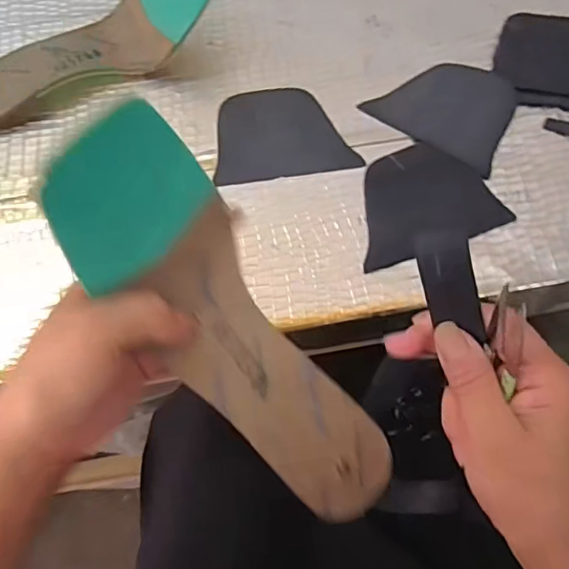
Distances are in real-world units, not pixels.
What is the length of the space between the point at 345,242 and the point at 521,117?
18.5cm

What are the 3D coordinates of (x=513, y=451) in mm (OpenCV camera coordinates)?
(109, 80, 269)

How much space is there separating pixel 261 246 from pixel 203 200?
5.70 inches

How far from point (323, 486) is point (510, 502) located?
93mm

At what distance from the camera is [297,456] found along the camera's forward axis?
0.290 metres

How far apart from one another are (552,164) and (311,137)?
0.622ft

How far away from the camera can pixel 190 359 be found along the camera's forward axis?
29.4 centimetres

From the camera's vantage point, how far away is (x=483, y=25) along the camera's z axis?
501mm

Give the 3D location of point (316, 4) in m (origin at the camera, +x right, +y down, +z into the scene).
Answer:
(0.029, -0.250, 0.503)

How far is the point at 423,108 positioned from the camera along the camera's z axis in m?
0.468

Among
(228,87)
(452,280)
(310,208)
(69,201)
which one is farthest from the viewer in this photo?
(228,87)

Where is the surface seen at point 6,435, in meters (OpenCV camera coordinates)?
(-0.125, 0.068, 0.253)

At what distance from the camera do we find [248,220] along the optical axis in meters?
0.431

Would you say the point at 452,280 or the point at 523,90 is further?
the point at 523,90

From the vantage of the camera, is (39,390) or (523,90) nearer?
(39,390)

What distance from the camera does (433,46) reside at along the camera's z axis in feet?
1.608

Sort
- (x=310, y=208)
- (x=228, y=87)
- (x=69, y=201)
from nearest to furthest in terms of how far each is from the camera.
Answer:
(x=69, y=201) → (x=310, y=208) → (x=228, y=87)

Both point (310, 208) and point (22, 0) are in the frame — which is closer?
point (310, 208)

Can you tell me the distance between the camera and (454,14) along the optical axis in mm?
505

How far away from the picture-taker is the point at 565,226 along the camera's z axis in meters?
0.414

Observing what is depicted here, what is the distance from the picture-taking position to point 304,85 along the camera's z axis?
478mm

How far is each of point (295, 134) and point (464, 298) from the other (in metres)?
0.238

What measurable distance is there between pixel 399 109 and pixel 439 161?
60mm
